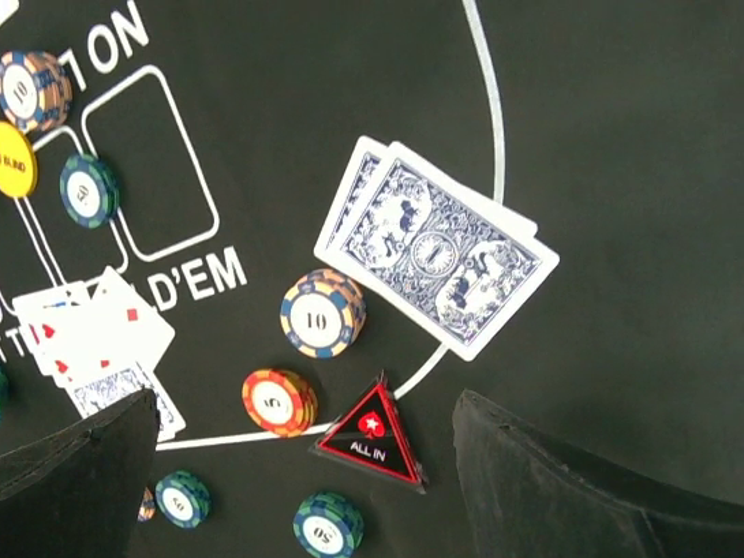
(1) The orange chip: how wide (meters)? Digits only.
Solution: 0.044
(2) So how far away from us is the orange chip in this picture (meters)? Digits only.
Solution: 0.301
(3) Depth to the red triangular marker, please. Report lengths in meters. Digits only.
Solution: 0.288
